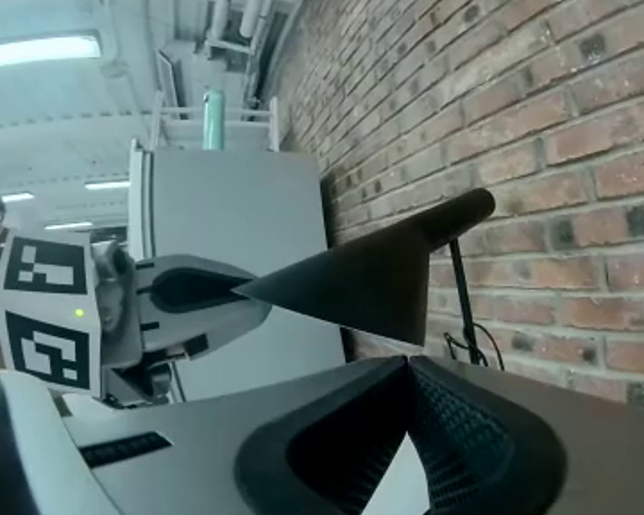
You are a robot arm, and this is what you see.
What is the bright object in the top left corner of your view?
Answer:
A ceiling light
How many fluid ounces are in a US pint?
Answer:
16 fluid ounces
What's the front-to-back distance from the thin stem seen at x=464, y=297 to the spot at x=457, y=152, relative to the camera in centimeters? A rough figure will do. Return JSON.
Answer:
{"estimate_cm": 12}
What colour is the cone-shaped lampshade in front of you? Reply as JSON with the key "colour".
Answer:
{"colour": "black"}
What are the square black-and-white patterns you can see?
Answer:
Fiducial markers
